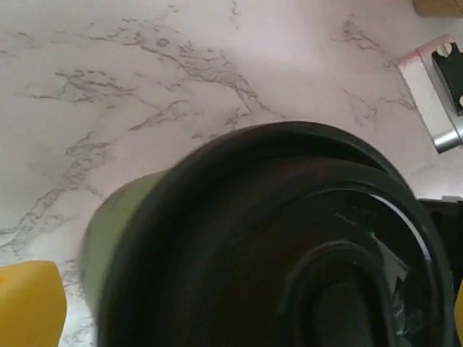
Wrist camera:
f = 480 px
the lid near (x=276, y=300) depth estimate (cm) ... 8.3
